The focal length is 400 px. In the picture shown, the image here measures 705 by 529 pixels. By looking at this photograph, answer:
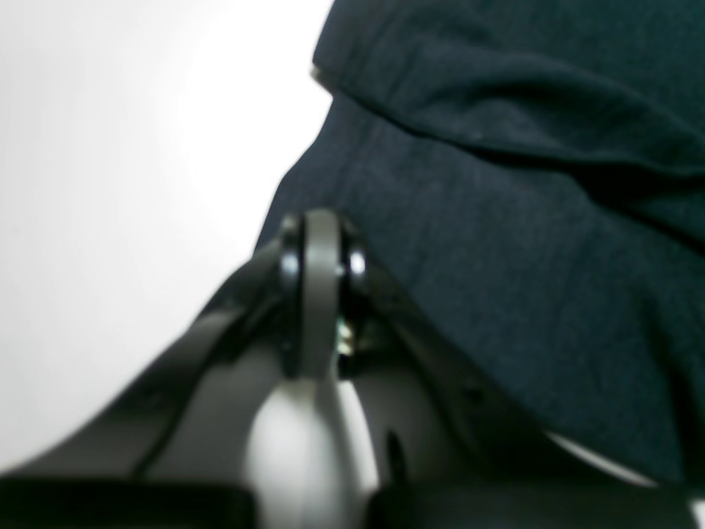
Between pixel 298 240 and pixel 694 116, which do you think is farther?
pixel 694 116

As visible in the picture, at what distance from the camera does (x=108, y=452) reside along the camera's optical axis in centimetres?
4.7

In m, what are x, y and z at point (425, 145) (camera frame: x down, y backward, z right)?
(-0.042, -0.142, 0.025)

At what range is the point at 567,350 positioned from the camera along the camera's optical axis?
5.12 inches

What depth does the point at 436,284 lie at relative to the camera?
0.137 meters

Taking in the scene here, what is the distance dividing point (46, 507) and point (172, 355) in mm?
33

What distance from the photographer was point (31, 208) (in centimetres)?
14.7

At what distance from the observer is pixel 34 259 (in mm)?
144

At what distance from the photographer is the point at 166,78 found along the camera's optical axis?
0.495ft

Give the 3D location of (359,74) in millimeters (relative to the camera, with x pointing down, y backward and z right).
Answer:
(-68, -144, 2)

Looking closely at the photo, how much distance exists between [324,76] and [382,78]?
21mm

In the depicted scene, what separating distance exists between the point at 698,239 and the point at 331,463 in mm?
134

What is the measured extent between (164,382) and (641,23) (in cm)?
18.0

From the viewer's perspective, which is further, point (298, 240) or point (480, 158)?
point (480, 158)

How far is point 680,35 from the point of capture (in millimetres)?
141

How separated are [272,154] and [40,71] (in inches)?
4.31

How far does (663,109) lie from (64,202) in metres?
0.214

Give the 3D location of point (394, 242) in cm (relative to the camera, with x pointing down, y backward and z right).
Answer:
(-0.8, -13.8, 1.4)

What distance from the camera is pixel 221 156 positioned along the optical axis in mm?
146

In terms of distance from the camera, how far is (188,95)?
149mm

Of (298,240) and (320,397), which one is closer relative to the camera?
(298,240)
